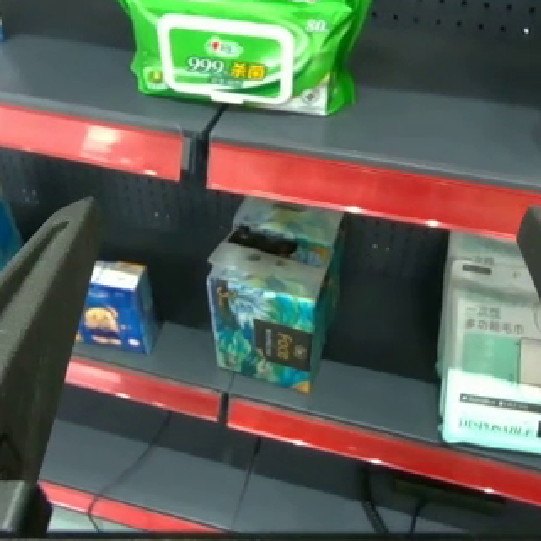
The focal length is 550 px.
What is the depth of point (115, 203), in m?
0.89
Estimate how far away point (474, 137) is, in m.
0.47
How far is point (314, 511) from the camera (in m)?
0.93
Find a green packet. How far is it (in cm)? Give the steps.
Pixel: (245, 36)
Edge pixels: (134, 27), (350, 48)
Apparent span = √((350 - 134)² + (48 - 27)²) = 217 px
Real span ≈ 18.1 cm
Distance = focal length × real span / apparent span = 550 × 18.1 / 217 = 45.9 cm
